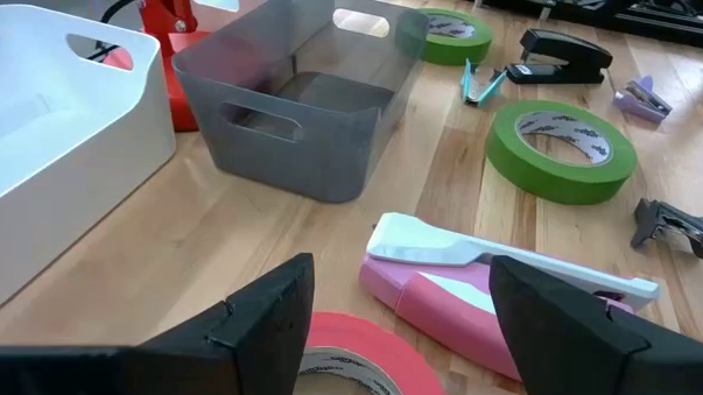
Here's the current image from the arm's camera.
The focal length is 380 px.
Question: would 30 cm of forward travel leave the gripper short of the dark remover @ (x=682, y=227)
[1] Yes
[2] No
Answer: [2]

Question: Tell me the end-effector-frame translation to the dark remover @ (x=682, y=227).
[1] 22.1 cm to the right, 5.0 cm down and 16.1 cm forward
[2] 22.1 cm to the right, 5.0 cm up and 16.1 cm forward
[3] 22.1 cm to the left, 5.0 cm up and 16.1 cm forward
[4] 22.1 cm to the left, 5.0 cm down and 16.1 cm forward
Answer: [1]

